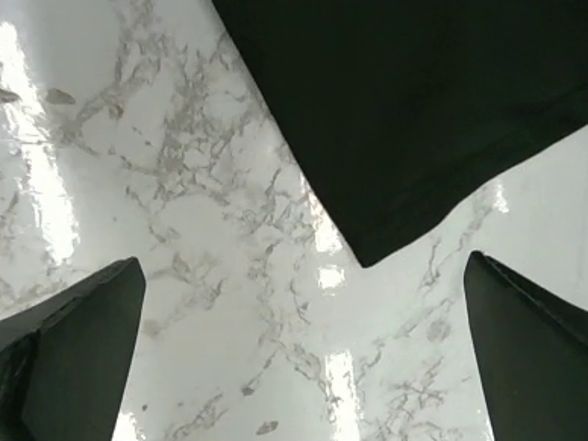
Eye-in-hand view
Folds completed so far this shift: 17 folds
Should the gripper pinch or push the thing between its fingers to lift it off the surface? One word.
Pinch
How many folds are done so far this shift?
17 folds have been completed so far this shift.
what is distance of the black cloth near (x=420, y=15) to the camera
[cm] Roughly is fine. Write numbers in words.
Twenty-one centimetres.
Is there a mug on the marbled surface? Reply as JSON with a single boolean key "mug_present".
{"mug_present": false}
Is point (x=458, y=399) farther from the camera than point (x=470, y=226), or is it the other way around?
Point (x=458, y=399).
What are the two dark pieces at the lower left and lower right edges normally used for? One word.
Gripping
